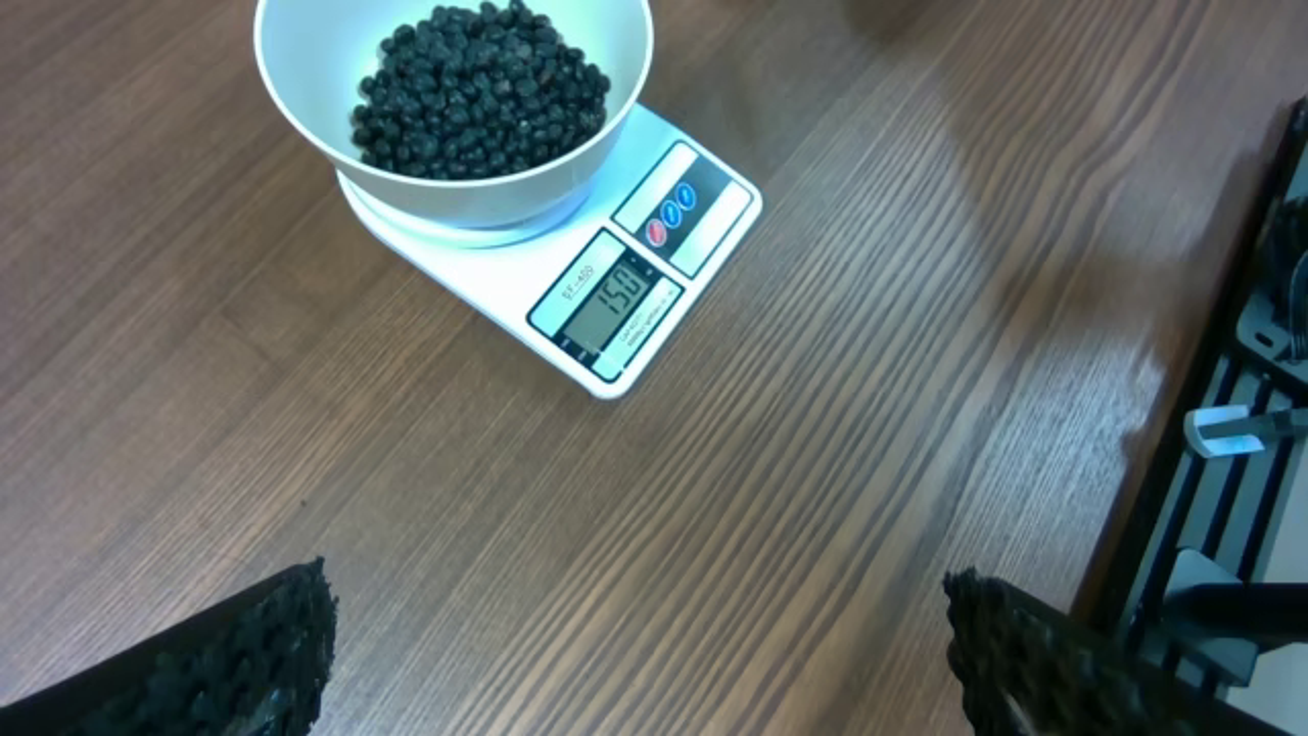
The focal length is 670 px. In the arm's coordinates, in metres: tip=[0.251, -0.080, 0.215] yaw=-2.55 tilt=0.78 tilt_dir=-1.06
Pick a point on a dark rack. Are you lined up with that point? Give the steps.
Dark rack: at (1227, 389)
Spot straight below the gripper: (614, 595)
Error right in the image ~ 0.343 m
Error up in the image ~ 0.113 m
Image right, in the arm's axes = (cos(yaw), sin(yaw)) = (cos(-2.55), sin(-2.55)) = (-0.830, -0.558)
Image up, in the arm's axes = (-sin(yaw), cos(yaw)) = (0.558, -0.830)
Move = error right * image right + error up * image up = 0.343 * (-0.830, -0.558) + 0.113 * (0.558, -0.830) = (-0.222, -0.285) m
New position = tip + move = (0.251, -0.080) + (-0.222, -0.285) = (0.029, -0.365) m
Distance to move = sqrt((-0.222)**2 + (-0.285)**2) = 0.361 m
Lined up (within 0.02 m)? 0.361 >= 0.02, so no
